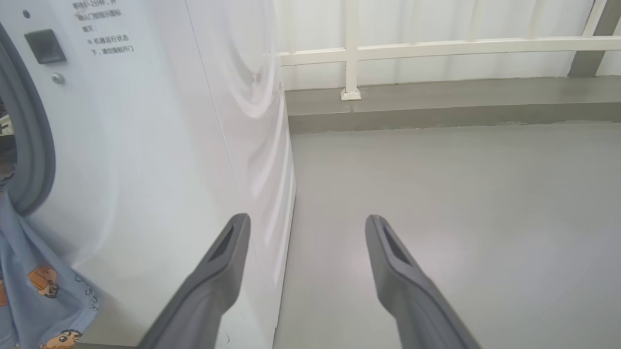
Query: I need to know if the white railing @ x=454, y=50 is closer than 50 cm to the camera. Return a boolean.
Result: false
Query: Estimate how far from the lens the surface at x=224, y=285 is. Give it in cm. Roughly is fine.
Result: Close to 8 cm.
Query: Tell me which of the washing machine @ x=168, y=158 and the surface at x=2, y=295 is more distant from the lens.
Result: The surface at x=2, y=295.
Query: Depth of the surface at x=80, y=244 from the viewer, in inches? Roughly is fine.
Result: Estimated at 13 in.
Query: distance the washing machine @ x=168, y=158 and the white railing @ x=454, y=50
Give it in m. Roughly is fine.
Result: Roughly 1.10 m.
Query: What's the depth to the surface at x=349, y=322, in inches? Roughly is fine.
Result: It's about 19 in away.
